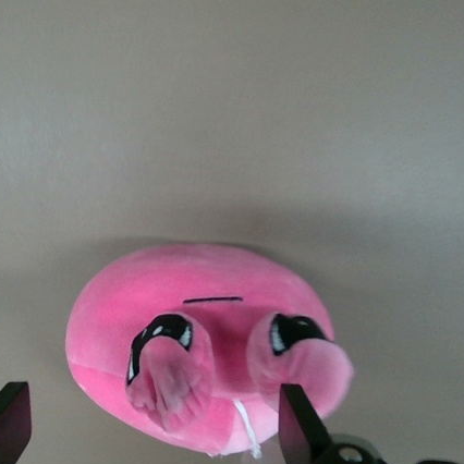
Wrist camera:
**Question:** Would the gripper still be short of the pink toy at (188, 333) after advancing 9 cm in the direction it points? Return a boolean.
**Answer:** false

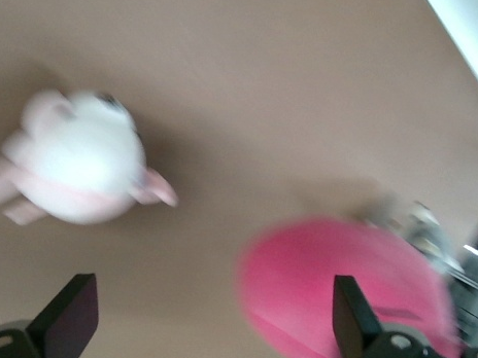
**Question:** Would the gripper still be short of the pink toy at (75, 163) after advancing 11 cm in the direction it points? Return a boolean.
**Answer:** true

